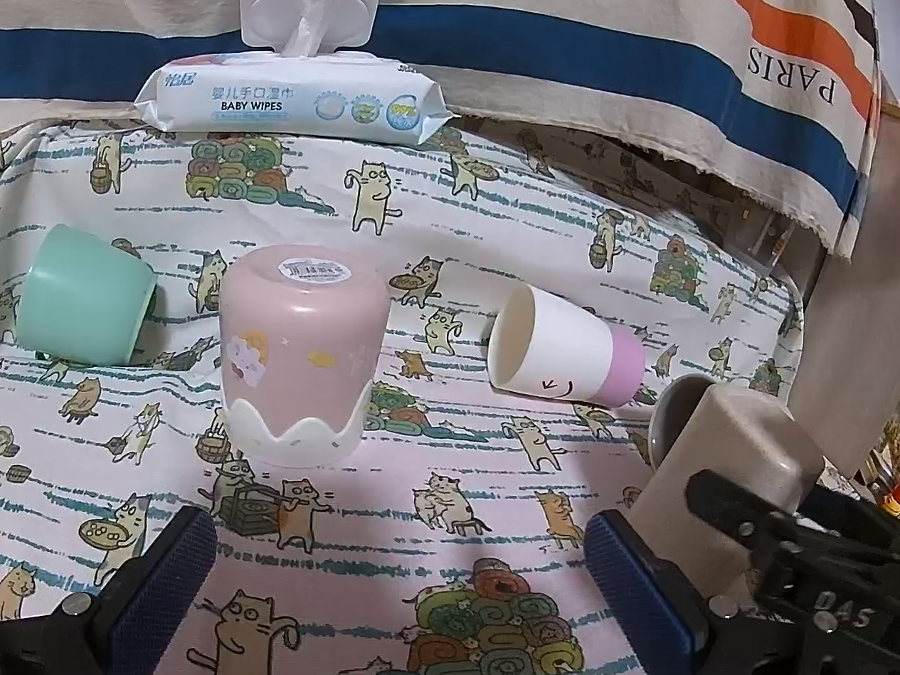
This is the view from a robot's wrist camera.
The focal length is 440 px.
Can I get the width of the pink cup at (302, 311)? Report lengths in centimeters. 7.3 cm
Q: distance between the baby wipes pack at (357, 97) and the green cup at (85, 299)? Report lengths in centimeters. That's roughly 21.9 cm.
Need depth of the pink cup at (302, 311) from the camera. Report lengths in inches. 6.9 in, roughly.
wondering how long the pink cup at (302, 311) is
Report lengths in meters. Around 0.114 m, longest side.
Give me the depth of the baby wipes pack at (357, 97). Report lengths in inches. Maybe 9.5 in.
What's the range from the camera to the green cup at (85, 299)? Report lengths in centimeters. I'd estimate 22.5 cm.
